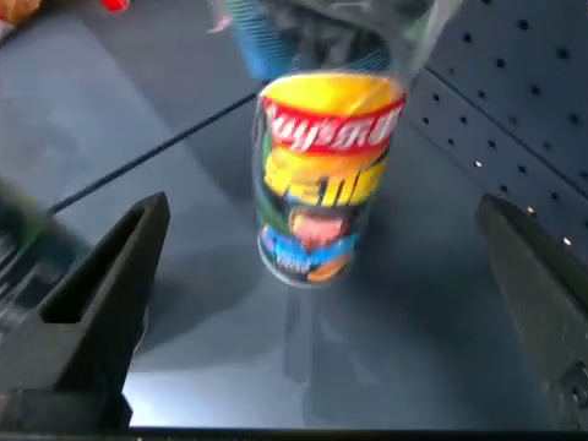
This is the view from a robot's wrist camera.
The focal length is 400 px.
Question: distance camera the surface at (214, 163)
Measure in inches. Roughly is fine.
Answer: 12 inches

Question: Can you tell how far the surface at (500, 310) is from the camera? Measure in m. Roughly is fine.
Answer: 0.25 metres

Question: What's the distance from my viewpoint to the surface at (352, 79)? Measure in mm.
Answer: 90 millimetres

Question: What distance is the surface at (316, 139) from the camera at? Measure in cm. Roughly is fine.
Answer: 11 centimetres

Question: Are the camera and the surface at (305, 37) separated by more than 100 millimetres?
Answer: No

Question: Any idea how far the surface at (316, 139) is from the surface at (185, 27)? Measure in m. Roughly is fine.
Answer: 0.31 metres

